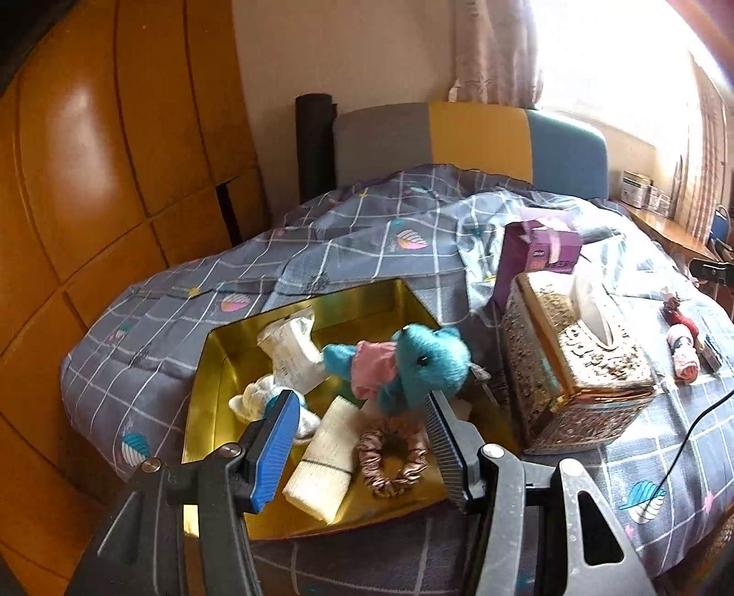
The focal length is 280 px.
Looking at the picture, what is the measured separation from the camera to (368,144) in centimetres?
93.0

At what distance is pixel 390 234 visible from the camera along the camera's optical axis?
22.19 inches

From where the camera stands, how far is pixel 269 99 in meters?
1.045

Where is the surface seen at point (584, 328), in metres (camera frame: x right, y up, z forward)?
(0.188, -0.008, 0.182)

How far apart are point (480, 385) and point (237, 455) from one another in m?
0.210

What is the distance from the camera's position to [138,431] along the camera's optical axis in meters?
0.277

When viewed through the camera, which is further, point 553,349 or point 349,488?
point 349,488

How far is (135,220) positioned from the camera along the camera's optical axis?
0.648m

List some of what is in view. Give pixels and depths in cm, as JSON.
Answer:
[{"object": "purple tissue box", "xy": [537, 257], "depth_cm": 29.0}, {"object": "beige cloth roll", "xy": [326, 459], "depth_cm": 20.9}, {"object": "grey checked quilt", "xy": [367, 229], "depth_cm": 56.8}, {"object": "padded headboard", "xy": [477, 138], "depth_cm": 80.6}, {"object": "blue teddy bear", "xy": [413, 362], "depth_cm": 22.9}, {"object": "gold tray", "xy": [216, 367], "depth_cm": 33.9}]

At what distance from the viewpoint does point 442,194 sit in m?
0.774

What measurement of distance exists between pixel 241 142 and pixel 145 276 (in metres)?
0.842

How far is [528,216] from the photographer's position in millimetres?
289

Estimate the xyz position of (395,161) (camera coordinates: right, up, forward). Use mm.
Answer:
(130, 590, 928)

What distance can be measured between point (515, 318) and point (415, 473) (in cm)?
18.3

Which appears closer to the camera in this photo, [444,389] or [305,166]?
[444,389]

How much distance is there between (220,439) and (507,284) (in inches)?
16.16

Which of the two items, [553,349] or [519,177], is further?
[519,177]

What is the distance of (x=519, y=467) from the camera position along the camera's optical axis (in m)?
0.064
